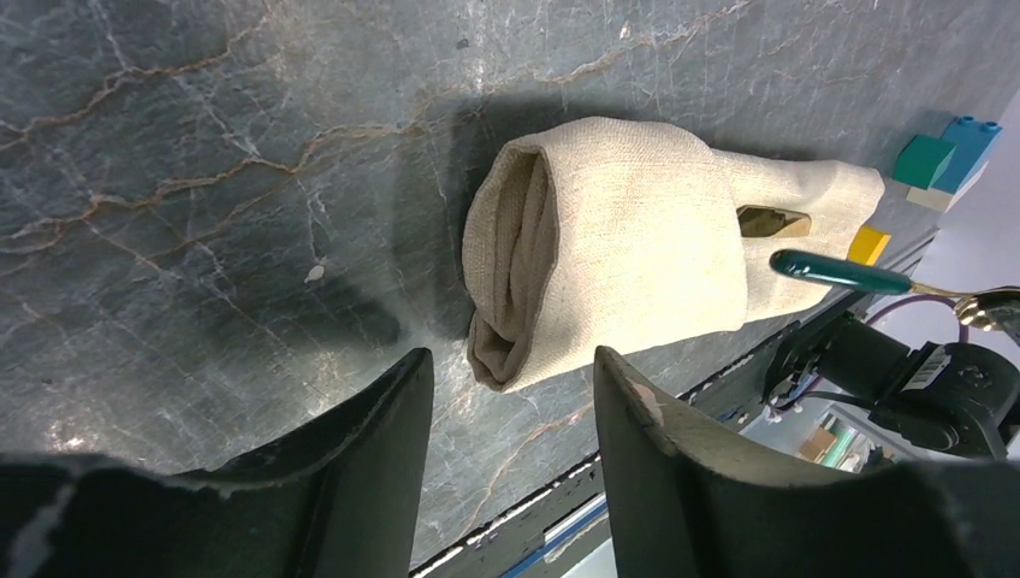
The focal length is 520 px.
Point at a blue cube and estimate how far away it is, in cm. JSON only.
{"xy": [968, 133], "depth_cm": 41.9}
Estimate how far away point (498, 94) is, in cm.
13.0
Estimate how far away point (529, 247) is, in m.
0.14
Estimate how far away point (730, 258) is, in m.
0.18
